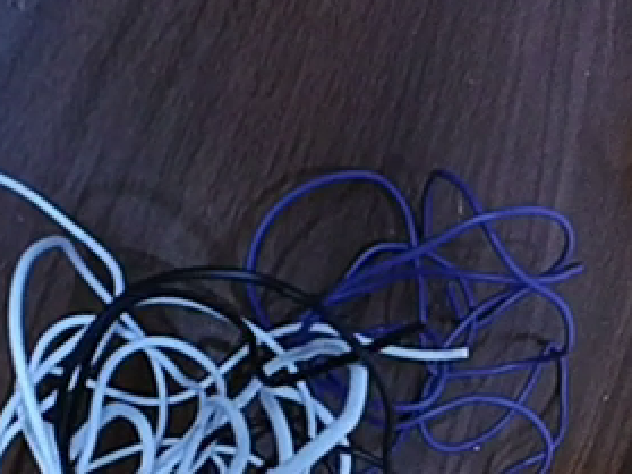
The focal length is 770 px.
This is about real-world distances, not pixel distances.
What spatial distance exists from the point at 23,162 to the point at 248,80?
5.6 centimetres

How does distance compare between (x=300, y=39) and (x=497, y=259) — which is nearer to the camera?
(x=300, y=39)

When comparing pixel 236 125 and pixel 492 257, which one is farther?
pixel 492 257

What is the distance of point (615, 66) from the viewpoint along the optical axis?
0.231 meters

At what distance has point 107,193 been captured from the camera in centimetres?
16.7

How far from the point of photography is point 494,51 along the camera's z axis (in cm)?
21.0

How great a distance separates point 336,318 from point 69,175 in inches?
2.81

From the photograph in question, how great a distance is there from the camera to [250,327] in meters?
0.175

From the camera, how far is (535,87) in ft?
0.711

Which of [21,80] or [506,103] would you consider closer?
[21,80]

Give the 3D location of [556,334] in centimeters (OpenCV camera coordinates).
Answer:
(7.2, 3.0, 22.3)

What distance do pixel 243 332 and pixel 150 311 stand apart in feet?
0.072

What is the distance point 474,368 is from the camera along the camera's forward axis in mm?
210

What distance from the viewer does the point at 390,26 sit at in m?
0.196

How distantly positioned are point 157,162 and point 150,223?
14 millimetres

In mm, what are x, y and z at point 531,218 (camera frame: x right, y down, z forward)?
(62, -5, 217)

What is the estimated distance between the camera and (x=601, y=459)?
0.772 ft

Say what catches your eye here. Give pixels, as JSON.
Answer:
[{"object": "white cable", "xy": [175, 472]}, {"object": "purple cable", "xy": [481, 302]}, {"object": "thin black cable", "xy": [250, 354]}]
